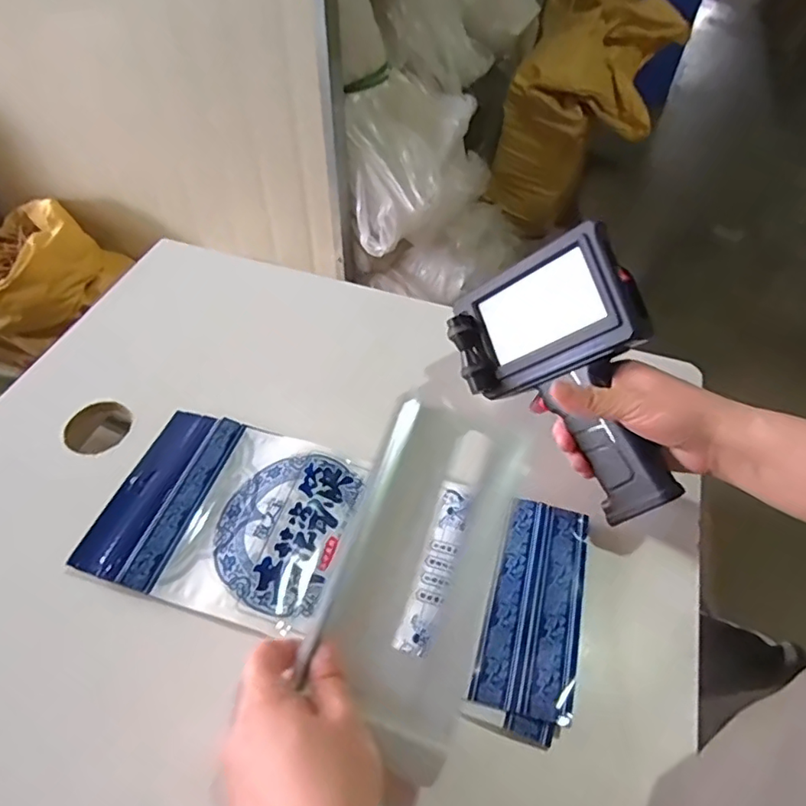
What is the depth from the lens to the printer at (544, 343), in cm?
44.3
